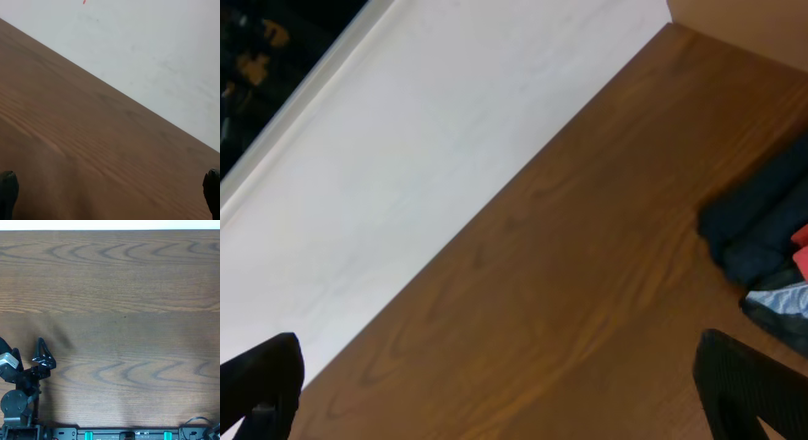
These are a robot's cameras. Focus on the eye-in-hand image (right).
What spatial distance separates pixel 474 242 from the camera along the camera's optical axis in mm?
769

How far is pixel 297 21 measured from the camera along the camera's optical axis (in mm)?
2000

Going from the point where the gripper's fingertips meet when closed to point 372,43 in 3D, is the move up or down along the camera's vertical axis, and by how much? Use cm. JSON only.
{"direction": "up", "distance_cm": 26.9}

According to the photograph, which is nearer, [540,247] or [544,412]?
[544,412]

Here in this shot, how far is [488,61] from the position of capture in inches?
23.91

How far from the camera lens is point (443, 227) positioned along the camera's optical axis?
2.535ft

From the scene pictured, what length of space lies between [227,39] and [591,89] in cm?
243.4

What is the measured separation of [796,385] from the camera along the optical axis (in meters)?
0.071

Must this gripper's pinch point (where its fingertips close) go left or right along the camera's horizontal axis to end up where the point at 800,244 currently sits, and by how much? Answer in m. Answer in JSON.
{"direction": "right", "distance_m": 0.288}

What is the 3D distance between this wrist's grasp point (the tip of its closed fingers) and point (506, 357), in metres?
0.567

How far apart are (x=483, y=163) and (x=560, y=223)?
17.9 centimetres

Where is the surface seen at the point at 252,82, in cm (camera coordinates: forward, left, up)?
(216.5, 148.3, 78.2)

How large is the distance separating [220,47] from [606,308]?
2.944 metres

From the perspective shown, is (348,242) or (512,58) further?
(348,242)

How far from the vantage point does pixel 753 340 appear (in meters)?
0.466

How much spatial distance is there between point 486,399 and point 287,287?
1.302 feet

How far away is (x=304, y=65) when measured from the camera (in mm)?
2189

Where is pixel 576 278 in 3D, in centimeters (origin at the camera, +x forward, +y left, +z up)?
(61.9, -9.7, -9.0)

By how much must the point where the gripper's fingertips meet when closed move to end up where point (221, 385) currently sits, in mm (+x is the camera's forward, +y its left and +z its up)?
(-28, 47, 5)

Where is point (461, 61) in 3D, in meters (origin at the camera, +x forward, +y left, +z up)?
(0.587, 0.078, 0.236)

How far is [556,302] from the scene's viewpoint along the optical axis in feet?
2.043

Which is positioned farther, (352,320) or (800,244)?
(352,320)

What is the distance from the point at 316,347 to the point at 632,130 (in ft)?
2.467

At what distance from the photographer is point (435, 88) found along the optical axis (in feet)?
1.943

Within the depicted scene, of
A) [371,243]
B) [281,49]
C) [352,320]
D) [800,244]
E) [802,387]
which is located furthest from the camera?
[281,49]

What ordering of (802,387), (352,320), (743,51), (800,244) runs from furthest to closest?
(352,320), (743,51), (800,244), (802,387)

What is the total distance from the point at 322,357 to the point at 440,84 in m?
0.634
